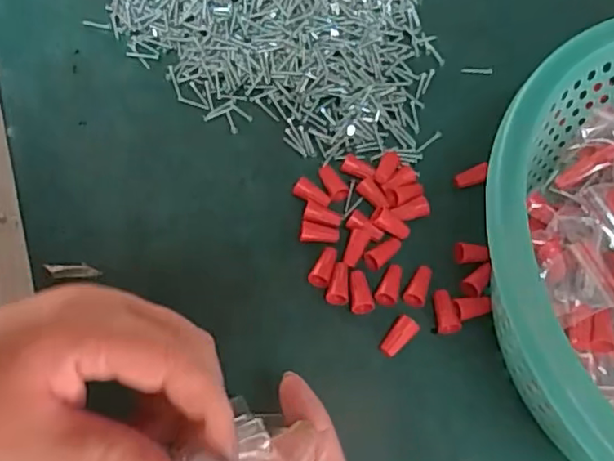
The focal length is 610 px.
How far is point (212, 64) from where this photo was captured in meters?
0.399

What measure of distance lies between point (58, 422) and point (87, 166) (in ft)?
0.659

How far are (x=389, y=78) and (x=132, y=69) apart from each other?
0.567 ft

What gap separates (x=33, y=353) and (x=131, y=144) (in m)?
0.196

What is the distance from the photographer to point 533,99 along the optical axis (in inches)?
11.17

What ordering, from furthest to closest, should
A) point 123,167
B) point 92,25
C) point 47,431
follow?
point 92,25
point 123,167
point 47,431

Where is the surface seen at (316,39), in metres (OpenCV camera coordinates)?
(0.006, -0.127, 0.404)

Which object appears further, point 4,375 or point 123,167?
point 123,167

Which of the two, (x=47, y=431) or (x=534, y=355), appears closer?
(x=47, y=431)

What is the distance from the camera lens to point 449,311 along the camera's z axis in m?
0.332

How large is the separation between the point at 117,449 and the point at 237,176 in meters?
0.197

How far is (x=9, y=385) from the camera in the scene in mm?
210

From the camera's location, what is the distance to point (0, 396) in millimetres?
210

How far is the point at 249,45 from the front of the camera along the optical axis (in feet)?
1.318

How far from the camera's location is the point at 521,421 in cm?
32.0

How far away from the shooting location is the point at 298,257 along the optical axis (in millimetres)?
345

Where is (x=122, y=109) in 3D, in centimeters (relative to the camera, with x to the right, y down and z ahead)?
(-12.0, -7.8, 38.9)

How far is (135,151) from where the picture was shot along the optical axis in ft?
1.240

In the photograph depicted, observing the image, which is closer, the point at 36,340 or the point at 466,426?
the point at 36,340

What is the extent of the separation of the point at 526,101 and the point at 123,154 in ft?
0.773

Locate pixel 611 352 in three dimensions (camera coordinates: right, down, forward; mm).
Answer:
(152, 61, 308)

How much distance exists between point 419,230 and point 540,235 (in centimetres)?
6.6

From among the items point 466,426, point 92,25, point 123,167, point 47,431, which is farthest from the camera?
point 92,25
